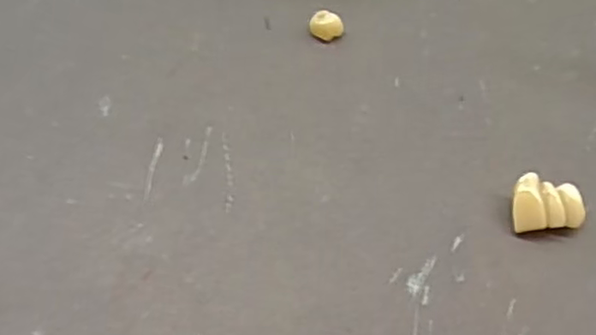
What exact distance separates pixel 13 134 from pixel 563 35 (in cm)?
18.0

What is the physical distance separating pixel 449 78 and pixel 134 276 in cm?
11.1

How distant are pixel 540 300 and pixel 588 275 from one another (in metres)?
0.016

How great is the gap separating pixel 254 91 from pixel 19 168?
0.074 m

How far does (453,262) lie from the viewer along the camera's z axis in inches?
6.26

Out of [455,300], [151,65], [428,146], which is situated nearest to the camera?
[455,300]

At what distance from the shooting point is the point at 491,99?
0.189 metres

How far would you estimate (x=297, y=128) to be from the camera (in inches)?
7.55

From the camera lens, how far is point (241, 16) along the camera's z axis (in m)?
0.220

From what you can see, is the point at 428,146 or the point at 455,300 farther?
the point at 428,146

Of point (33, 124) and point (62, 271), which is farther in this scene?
point (33, 124)

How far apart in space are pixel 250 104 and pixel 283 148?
0.020 m

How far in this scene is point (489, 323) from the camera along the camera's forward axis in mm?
150

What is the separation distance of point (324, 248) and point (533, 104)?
8.0 centimetres

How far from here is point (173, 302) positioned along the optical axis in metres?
0.161

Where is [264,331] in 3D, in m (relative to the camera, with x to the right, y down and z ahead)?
(-0.008, 0.041, 0.156)

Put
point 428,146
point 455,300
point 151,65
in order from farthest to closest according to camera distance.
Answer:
point 151,65 > point 428,146 > point 455,300

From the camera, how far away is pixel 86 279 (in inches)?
6.46

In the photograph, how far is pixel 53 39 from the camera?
0.712ft

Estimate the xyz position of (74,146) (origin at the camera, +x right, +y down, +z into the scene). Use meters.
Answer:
(-0.067, -0.006, 0.188)

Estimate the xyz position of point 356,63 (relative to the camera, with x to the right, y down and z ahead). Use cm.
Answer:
(1.9, -3.4, 20.5)

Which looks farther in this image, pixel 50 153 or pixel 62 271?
pixel 50 153

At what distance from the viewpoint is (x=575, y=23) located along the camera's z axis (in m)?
0.212
